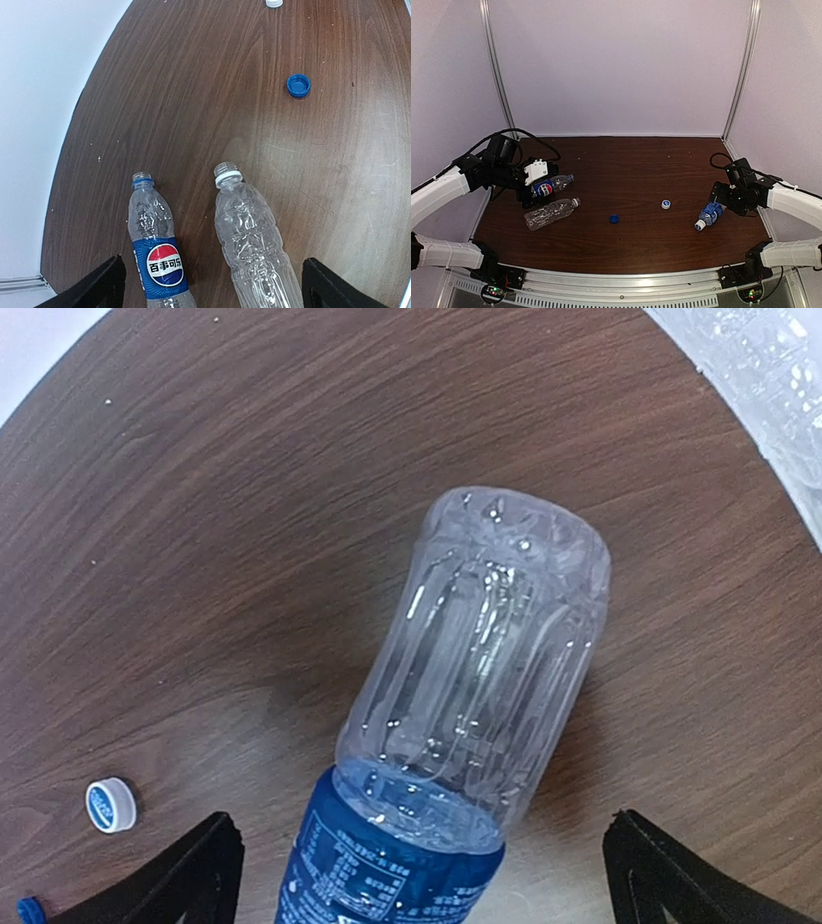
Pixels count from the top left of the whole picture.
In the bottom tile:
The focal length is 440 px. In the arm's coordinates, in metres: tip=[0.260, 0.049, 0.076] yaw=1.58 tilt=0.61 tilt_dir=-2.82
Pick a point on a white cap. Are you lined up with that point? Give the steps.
White cap: pixel (110, 805)
Spot straight below the gripper: (435, 829)
Offset right in the image: about -0.181 m
Offset up in the image: about -0.030 m (measured parallel to the ground, though from here the point appears above the landing spot)
Image right, in the arm's axes = (cos(yaw), sin(yaw)) = (cos(1.58), sin(1.58)) = (-0.009, 1.000)
Image up, in the arm's axes = (-sin(yaw), cos(yaw)) = (-1.000, -0.009)
Move = offset right * image right + offset up * image up = -0.181 * (-0.009, 1.000) + (-0.030) * (-1.000, -0.009) = (0.032, -0.181) m
New position = tip + move = (0.260, 0.049) + (0.032, -0.181) = (0.292, -0.132) m
Length of the move = sqrt(0.032^2 + (-0.181)^2) = 0.184 m
Lined up (within 0.02 m)? 0.184 >= 0.02, so no
